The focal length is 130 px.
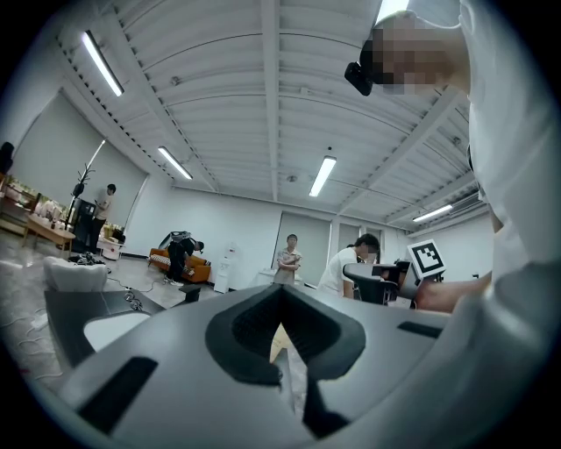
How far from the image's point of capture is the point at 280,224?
12.448 feet

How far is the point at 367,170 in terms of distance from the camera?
2153mm

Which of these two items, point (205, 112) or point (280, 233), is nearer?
point (205, 112)

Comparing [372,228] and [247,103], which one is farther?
[372,228]

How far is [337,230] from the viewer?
3.932 m

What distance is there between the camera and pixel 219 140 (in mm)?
2077

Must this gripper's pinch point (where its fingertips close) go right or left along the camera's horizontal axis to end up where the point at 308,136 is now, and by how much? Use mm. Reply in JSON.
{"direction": "right", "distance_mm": 411}

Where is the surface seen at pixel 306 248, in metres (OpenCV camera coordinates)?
(0.731, 0.752, 3.767)

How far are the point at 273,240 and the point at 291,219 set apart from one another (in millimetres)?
866

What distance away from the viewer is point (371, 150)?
170.7 cm

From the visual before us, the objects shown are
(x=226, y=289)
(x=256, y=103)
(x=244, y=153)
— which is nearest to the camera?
(x=256, y=103)

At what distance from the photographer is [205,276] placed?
3.015 m

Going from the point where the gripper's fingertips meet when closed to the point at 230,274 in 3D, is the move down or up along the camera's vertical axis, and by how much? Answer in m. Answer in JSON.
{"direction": "down", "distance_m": 1.284}

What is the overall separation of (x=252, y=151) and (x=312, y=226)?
2673mm

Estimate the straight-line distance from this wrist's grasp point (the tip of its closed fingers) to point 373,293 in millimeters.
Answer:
223

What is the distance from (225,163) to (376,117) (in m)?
2.908

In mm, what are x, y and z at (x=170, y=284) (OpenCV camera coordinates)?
(-2331, 1304, 2159)

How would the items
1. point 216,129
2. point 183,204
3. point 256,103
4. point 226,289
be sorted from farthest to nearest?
point 183,204 > point 226,289 > point 216,129 > point 256,103

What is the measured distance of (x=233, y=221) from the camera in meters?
3.680

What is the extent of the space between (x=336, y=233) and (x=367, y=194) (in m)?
1.516

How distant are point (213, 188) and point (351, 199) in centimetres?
382.8

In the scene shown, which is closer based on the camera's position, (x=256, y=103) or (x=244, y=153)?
(x=256, y=103)

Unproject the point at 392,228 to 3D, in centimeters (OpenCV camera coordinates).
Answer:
(399.2, 20.4, 394.6)

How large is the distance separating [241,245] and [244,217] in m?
0.839

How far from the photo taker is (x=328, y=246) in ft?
12.551

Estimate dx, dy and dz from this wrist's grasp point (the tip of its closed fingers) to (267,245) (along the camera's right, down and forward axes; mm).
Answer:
(-374, 581, 3455)

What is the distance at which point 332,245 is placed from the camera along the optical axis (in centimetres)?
379.5
